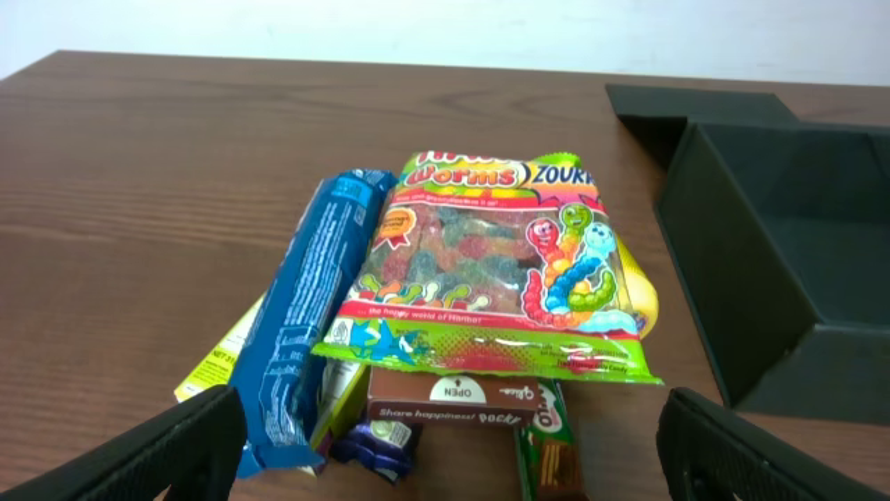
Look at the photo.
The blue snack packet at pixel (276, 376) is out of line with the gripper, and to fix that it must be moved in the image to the right.
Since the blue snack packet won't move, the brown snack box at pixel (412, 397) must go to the left in the image to meet it.
